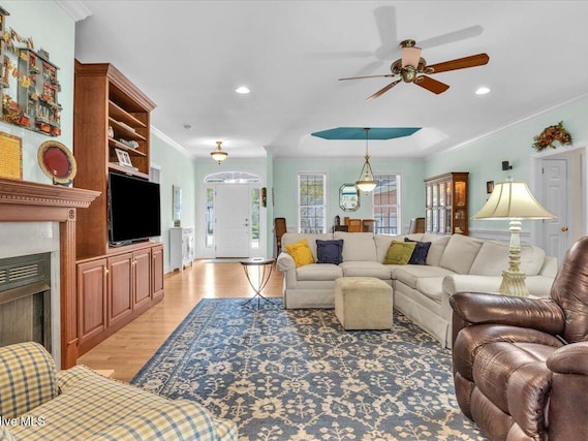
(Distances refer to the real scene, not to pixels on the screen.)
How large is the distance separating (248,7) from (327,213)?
272 inches

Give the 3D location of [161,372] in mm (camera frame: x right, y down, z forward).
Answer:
(-955, 1095, 2572)

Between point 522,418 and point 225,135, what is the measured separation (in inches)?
237

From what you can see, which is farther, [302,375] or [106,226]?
[106,226]

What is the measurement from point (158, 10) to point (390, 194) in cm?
768

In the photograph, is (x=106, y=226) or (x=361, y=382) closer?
(x=361, y=382)

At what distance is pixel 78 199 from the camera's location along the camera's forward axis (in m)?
2.52

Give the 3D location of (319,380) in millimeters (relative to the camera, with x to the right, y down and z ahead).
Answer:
(173, 1089, 2465)

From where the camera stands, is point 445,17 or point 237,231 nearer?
point 445,17

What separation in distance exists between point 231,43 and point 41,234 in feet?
6.90

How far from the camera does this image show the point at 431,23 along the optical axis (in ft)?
9.30

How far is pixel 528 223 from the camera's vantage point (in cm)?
559

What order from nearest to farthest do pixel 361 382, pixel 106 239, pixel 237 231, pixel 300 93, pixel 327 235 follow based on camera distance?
pixel 361 382 → pixel 106 239 → pixel 300 93 → pixel 327 235 → pixel 237 231

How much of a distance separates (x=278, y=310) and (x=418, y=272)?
1676mm

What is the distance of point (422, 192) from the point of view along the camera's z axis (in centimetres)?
934

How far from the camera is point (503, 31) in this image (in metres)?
2.98

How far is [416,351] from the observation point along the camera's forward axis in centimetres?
301

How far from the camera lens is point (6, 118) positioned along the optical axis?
6.79 feet

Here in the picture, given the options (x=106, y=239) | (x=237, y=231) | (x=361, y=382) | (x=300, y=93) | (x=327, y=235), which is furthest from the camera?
(x=237, y=231)

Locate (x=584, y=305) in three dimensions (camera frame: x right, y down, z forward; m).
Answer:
(1.58, 0.46, 2.03)

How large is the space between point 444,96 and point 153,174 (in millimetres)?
4780

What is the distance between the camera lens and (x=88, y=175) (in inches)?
135

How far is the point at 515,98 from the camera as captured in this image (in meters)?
4.70
